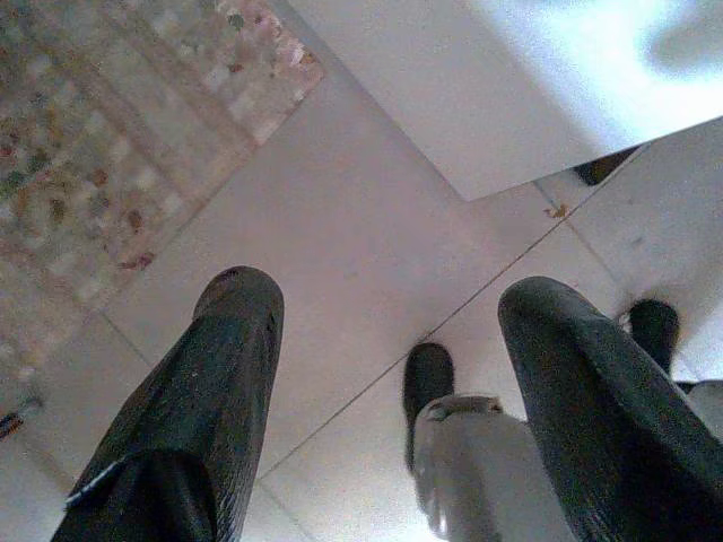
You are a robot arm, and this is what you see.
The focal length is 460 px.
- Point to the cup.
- can't see any cup
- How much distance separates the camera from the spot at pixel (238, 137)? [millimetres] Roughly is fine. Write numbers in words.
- six hundred forty-three millimetres
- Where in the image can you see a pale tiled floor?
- (373, 237)
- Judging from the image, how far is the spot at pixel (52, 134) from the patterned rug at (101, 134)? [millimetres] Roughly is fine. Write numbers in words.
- seventy-two millimetres
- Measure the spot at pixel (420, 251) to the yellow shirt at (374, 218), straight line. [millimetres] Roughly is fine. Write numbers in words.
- not visible
